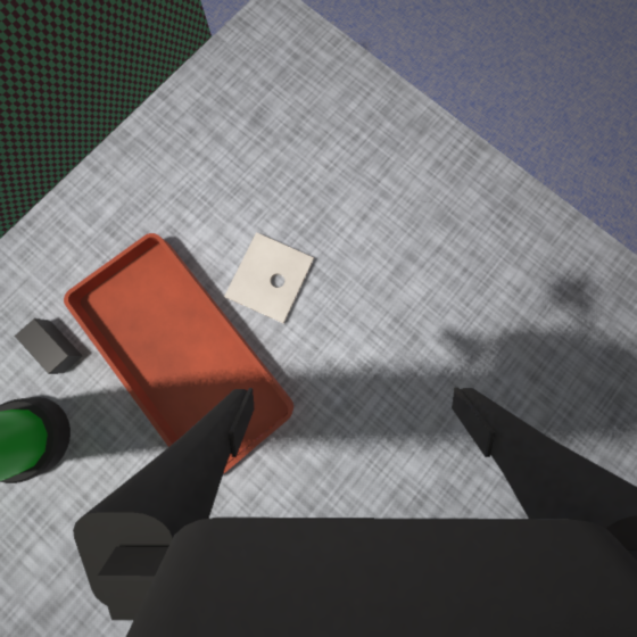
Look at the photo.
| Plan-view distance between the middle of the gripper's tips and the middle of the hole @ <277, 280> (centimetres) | 12.4 |
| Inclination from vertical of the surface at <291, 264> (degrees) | 90 |
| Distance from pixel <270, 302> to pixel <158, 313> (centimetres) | 13.5 |
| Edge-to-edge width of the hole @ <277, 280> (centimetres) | 1.8 |
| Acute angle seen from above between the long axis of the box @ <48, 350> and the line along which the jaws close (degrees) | 45 |
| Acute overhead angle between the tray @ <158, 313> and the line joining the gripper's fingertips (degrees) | 51 |
